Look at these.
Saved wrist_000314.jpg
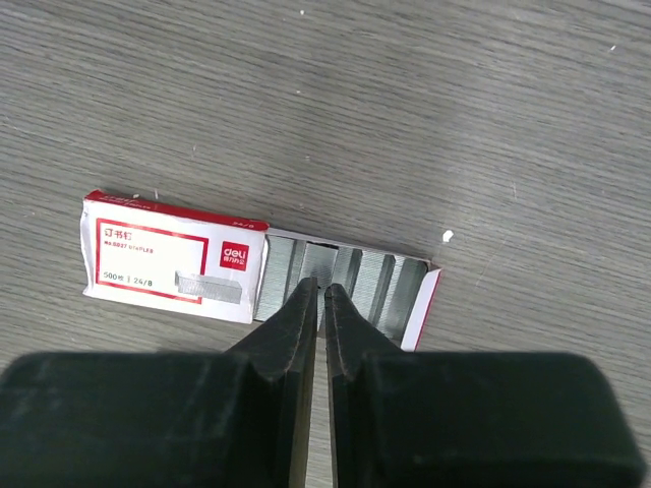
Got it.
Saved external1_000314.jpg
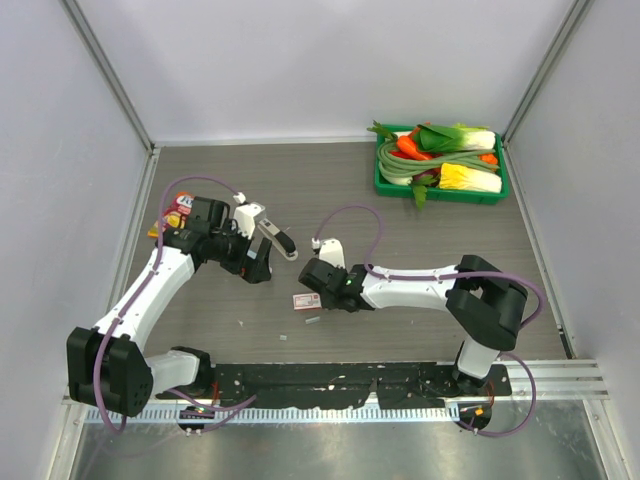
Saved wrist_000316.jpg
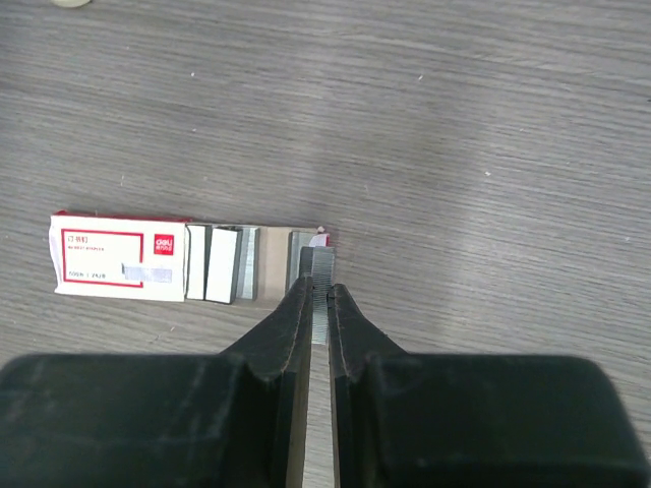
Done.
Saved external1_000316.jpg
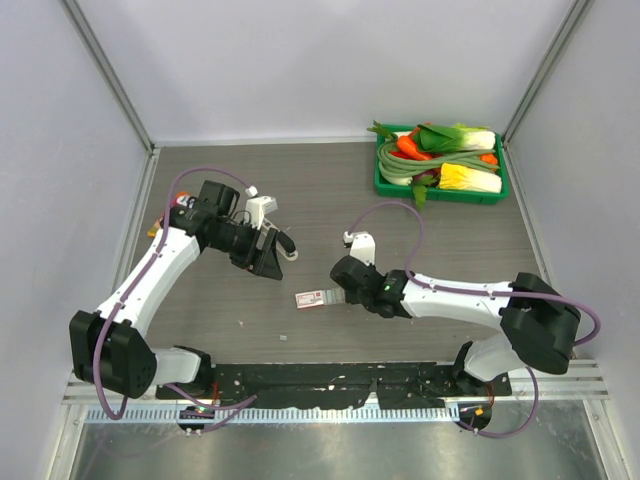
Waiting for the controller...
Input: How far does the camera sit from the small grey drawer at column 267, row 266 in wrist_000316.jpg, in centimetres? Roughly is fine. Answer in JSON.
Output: {"result_cm": 20}
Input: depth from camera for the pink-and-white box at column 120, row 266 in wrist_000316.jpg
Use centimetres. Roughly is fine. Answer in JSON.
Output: {"result_cm": 19}
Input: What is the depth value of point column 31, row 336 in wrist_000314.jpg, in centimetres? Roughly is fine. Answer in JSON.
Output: {"result_cm": 17}
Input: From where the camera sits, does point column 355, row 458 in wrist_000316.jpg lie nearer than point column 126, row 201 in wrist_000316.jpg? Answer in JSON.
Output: {"result": true}
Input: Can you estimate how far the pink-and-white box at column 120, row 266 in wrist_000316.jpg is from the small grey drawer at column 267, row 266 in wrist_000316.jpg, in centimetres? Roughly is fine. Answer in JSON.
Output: {"result_cm": 7}
